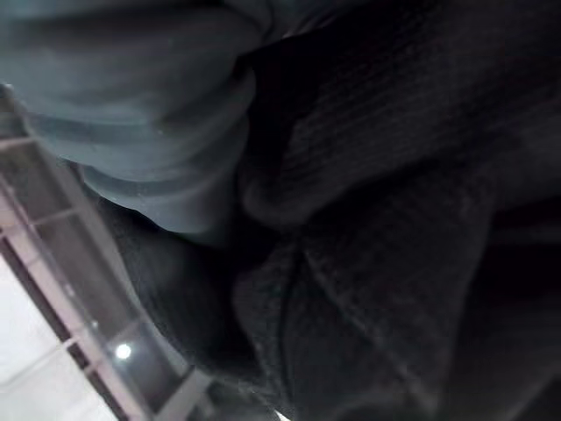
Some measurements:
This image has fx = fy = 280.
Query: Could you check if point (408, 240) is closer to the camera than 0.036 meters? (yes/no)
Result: No
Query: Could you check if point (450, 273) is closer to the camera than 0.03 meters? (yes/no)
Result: No
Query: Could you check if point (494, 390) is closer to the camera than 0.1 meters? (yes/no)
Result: Yes
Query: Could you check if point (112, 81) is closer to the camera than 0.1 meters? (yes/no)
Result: Yes
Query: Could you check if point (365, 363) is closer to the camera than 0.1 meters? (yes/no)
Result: Yes
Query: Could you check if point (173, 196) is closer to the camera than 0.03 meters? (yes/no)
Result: No
